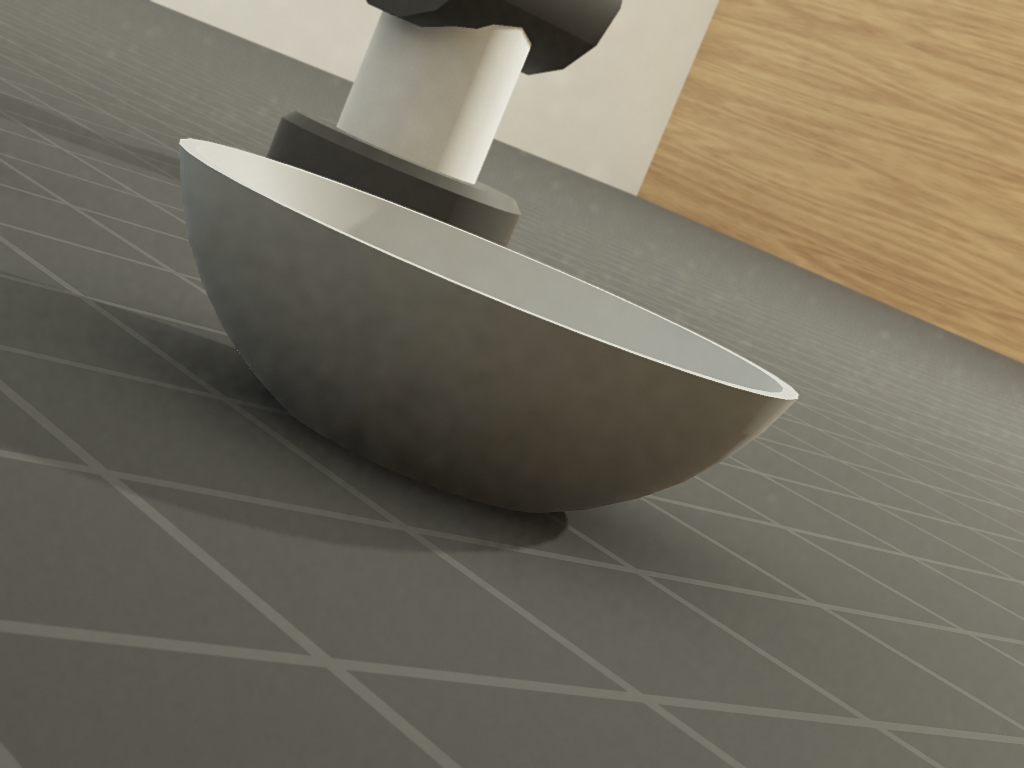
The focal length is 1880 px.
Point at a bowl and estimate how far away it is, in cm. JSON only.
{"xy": [456, 347], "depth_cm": 28.9}
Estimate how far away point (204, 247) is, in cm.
31.6
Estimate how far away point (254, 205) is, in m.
0.298
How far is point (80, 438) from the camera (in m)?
0.259
